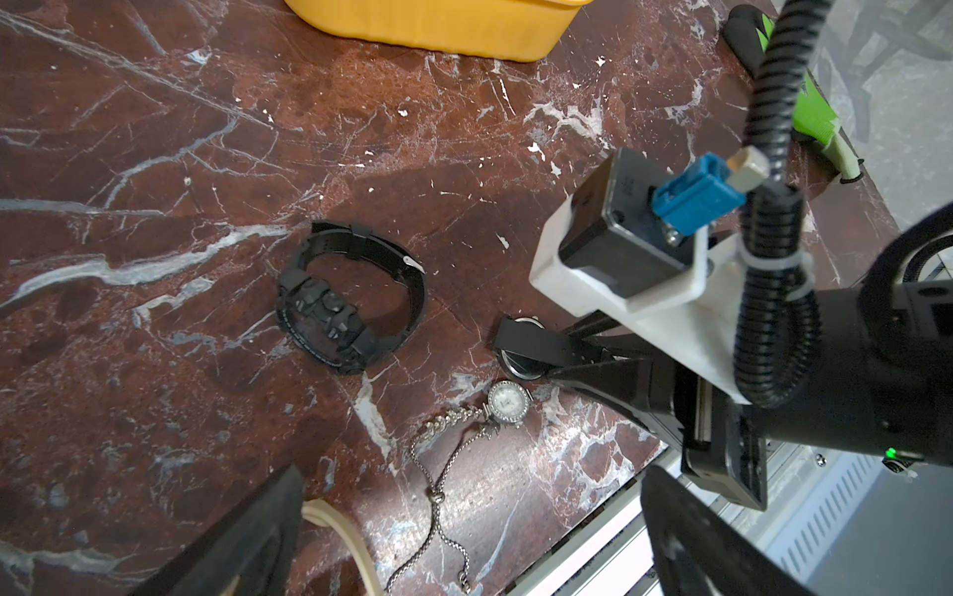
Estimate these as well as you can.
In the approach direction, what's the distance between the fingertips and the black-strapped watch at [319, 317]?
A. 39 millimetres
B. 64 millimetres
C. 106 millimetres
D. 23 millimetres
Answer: B
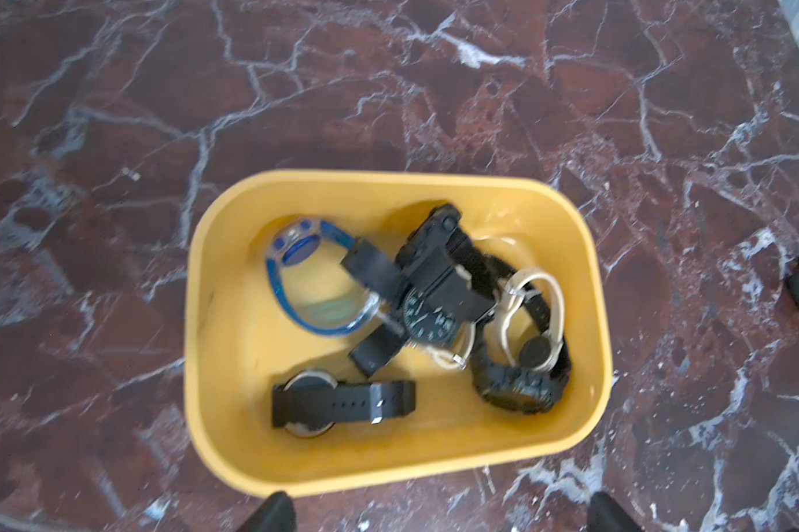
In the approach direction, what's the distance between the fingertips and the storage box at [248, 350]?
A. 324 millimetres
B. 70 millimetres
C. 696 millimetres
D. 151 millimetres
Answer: D
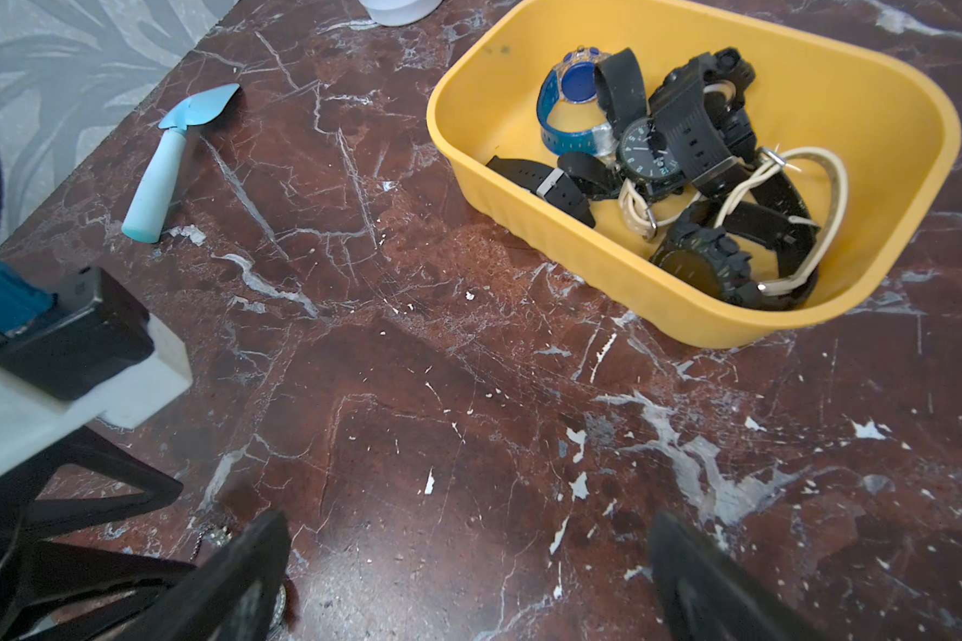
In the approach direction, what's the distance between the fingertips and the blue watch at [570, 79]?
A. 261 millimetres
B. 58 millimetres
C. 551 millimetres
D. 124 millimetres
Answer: A
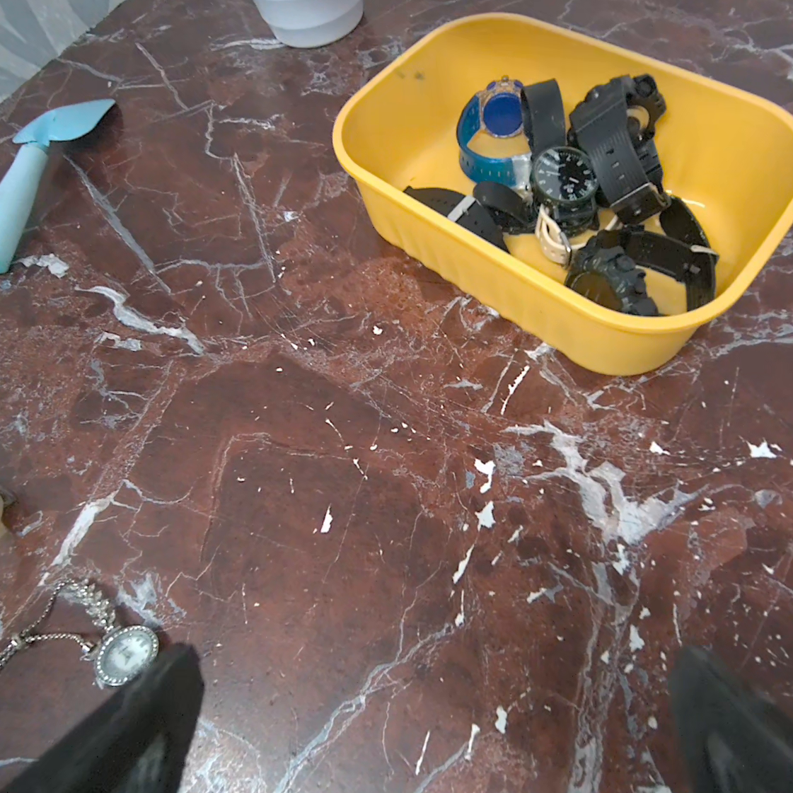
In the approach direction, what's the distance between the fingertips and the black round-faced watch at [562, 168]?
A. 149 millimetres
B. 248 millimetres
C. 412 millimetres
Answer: B
